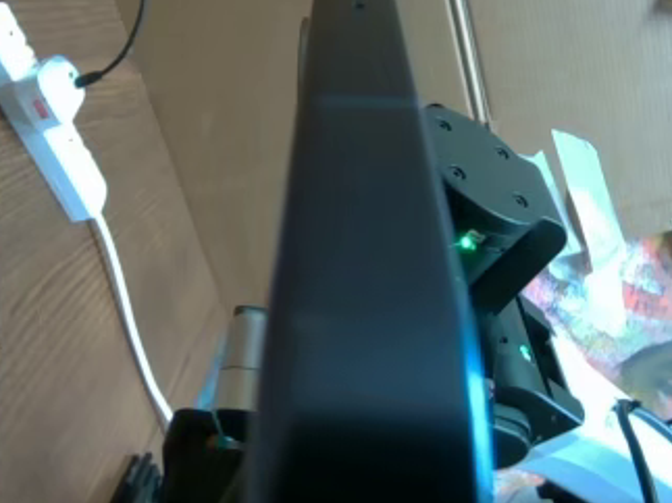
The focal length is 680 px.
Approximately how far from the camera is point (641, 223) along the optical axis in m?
0.981

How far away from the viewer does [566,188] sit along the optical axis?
3.161ft

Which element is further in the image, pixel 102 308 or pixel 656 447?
pixel 102 308

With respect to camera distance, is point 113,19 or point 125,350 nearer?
point 125,350

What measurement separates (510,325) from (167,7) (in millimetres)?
757

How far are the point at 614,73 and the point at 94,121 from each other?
2.183ft

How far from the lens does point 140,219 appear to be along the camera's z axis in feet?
2.629

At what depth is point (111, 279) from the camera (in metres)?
0.690

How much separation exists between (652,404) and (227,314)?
68.1 centimetres

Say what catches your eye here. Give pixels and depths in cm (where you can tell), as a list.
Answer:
- phone (363,271)
- white cord (130,323)
- socket (36,100): 54.8 cm

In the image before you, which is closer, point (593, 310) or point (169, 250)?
point (169, 250)

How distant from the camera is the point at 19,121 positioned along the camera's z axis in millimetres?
563

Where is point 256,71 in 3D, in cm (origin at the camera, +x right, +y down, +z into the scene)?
(-11.0, -24.8, 91.8)

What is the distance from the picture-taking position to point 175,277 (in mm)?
873

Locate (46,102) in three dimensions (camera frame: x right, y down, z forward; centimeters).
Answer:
(-24.2, -12.4, 54.9)

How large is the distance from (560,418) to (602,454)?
2.90 inches

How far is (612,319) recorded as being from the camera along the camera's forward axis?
1044 mm

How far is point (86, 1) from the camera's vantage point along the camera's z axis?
792 millimetres
